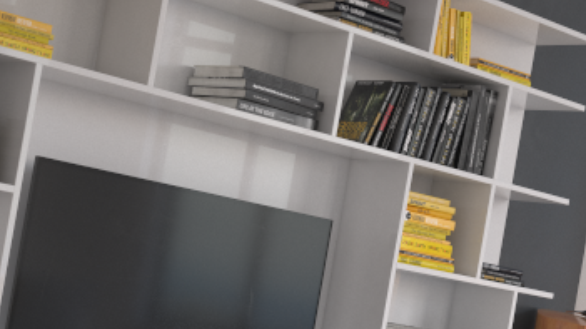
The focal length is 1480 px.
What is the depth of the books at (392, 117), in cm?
492.8
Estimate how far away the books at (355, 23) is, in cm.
484.9
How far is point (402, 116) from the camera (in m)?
4.91
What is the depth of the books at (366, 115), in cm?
489.0
